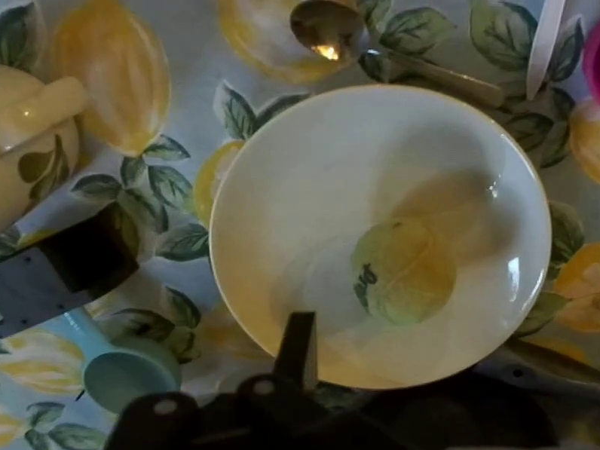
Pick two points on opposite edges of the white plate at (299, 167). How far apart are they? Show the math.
Real size: about 21.1 cm
Edge pixels: (234, 160), (528, 309)
Size in the image = sqrt((528 - 234)^2 + (309 - 160)^2) = 330 px
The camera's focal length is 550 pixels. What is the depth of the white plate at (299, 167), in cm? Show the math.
Depth = focal length * real size / size in the image = 550 * 21.1 / 330 = 35.2 cm
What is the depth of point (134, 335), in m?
0.423
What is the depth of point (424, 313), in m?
0.326
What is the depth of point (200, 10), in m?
0.309
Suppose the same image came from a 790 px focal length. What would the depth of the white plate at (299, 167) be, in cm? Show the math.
Depth = focal length * real size / size in the image = 790 * 21.1 / 330 = 50.5 cm
